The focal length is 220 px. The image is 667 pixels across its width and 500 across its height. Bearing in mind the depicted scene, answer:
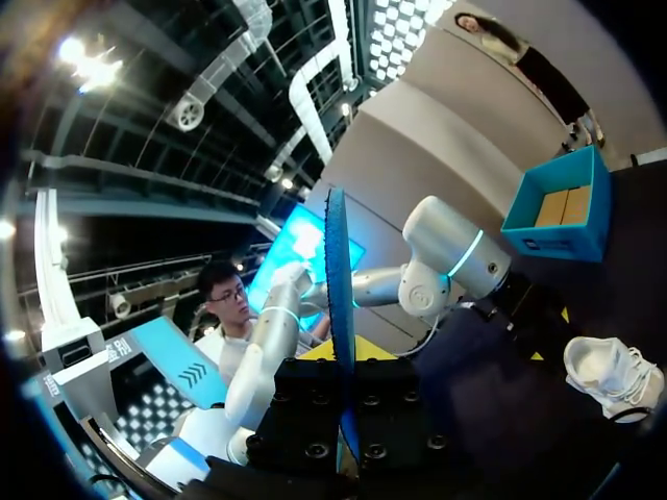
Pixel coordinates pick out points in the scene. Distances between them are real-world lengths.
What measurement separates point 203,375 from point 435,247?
2.581 m

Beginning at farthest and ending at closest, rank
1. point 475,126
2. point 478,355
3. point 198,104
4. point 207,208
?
point 207,208, point 198,104, point 475,126, point 478,355

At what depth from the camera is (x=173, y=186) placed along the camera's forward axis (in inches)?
175.12

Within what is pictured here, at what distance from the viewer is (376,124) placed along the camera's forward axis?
4.889 feet

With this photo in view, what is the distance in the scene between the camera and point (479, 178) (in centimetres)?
150.2

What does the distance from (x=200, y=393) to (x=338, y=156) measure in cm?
268.9

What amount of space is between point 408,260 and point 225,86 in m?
5.879

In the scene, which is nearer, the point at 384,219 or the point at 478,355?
the point at 478,355

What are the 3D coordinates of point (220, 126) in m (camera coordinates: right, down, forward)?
(-3.550, -3.620, 4.571)

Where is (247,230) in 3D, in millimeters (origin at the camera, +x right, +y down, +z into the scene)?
(-3622, -927, 7324)

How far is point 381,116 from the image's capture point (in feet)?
4.802

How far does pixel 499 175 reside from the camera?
1.563 m

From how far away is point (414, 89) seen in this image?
161.9 centimetres

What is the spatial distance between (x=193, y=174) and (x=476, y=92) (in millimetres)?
6709

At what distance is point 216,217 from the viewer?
579.0 cm

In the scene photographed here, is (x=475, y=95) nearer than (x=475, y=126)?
Yes

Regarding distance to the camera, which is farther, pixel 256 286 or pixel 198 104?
pixel 198 104

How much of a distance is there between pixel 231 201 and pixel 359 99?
18.311 ft

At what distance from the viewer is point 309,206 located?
1.989 m

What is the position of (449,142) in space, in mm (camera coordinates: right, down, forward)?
(855, -960, 1524)

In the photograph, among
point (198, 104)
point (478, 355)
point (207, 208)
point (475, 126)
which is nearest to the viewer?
point (478, 355)

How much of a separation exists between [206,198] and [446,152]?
693.8 centimetres

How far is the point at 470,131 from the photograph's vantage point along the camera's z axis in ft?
5.292
